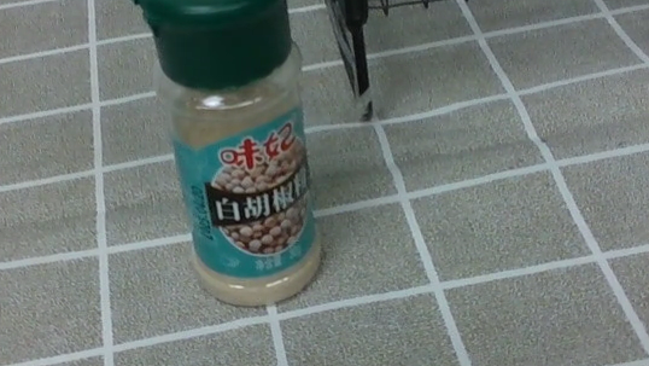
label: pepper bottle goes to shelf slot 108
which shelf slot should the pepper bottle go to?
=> slot 108
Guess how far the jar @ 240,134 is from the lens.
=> Approx. 27.2 centimetres.
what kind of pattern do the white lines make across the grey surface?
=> a grid of squares
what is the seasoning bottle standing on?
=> a grey surface with white grid lines
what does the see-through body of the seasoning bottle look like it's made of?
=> clear plastic or glass
